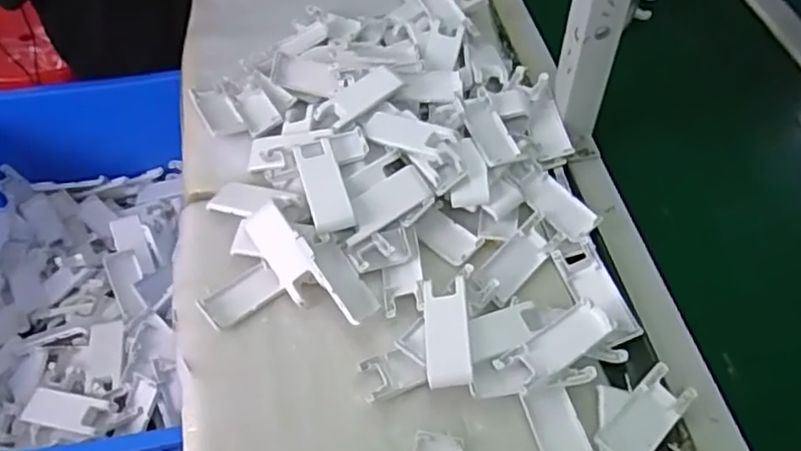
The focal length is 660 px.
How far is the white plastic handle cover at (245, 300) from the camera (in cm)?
61.2
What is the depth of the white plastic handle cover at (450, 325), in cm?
57.0
